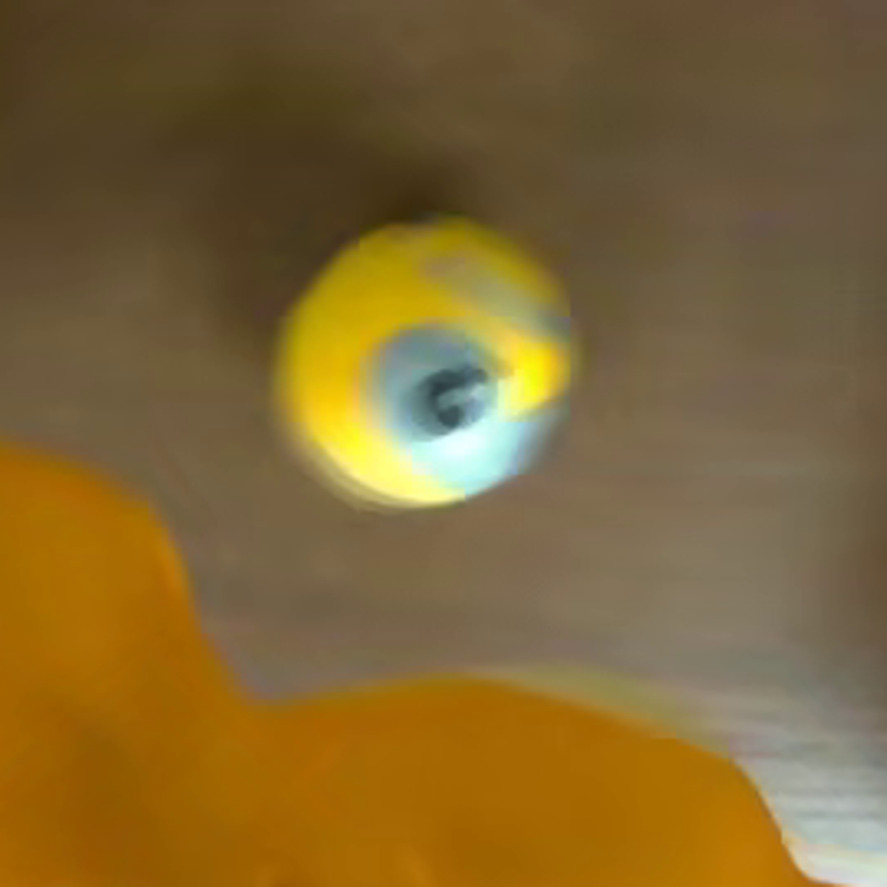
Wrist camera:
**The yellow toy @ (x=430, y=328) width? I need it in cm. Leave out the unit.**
5.9

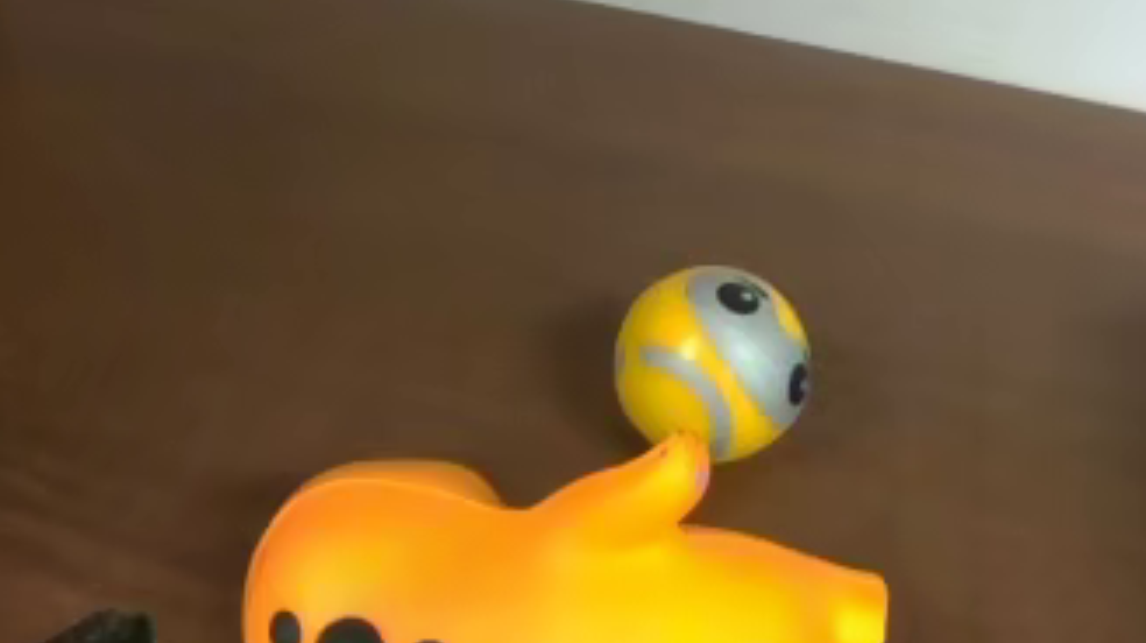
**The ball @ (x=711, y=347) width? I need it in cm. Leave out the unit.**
5.4

